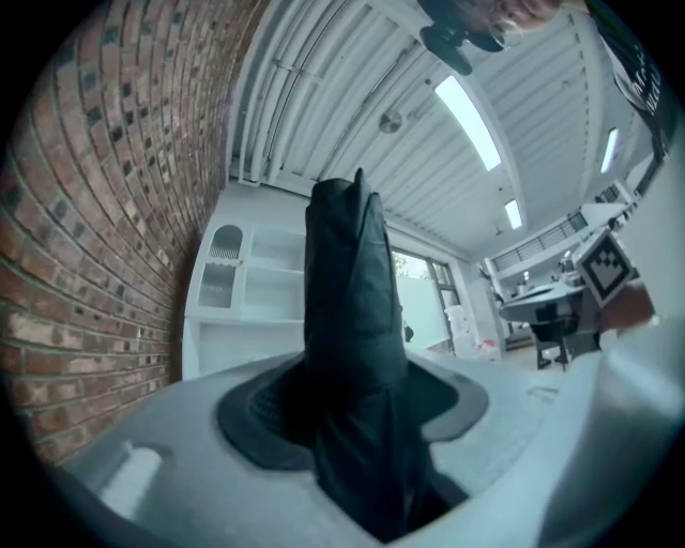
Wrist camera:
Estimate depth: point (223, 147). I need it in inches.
32.9 in
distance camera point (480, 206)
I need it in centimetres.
223.4 cm
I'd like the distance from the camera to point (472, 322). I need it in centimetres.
292.7 cm
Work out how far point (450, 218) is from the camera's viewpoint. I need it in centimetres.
256.0 cm
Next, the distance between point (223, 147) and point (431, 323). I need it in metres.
3.483 m
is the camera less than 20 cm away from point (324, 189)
Yes
